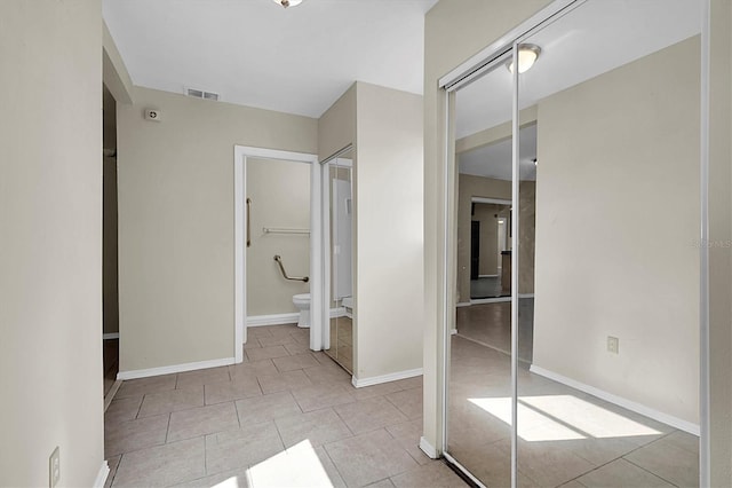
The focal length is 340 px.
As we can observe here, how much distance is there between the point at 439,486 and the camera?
177 centimetres

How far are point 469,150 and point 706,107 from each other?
40.2 inches

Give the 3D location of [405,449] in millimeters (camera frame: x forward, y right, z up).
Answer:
(2078, 238, -1240)

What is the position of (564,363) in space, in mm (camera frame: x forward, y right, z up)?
(1378, 794, -479)

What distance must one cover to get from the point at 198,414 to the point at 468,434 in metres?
1.90

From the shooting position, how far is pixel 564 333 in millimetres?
1375

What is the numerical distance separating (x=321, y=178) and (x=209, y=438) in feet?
8.83

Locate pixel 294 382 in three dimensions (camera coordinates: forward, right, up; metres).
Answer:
(3.07, -0.64, -1.23)

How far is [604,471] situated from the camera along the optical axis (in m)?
1.21

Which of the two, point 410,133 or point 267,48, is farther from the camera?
point 410,133

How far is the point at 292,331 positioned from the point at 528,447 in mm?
3733

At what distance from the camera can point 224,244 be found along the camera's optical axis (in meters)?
3.53

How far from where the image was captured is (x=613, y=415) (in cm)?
118

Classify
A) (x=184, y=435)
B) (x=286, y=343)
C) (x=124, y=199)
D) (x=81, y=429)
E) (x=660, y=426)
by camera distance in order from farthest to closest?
(x=286, y=343), (x=124, y=199), (x=184, y=435), (x=81, y=429), (x=660, y=426)

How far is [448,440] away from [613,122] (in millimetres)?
1784

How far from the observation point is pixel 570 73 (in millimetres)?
1310

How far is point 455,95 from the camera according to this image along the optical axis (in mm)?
1966

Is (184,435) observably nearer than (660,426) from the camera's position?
No

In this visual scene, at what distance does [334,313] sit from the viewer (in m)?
3.68

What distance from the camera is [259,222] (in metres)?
5.20

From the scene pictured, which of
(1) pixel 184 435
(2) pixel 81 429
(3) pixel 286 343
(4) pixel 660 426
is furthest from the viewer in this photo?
(3) pixel 286 343

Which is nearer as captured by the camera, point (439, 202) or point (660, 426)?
point (660, 426)

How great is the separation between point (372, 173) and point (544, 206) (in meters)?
1.81
